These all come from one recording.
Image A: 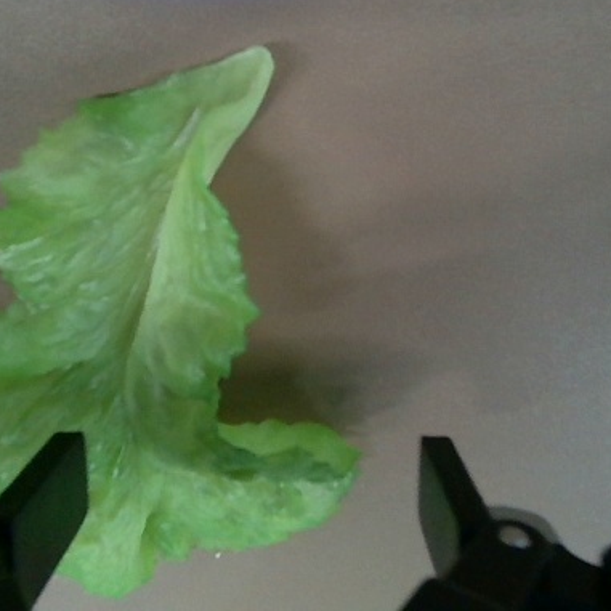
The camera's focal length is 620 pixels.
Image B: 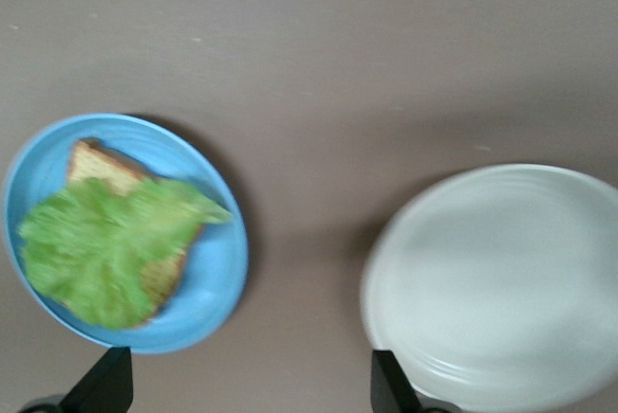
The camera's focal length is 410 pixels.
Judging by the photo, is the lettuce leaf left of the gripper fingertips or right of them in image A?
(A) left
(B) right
(A) left

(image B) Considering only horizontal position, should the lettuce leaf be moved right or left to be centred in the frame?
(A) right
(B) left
(A) right

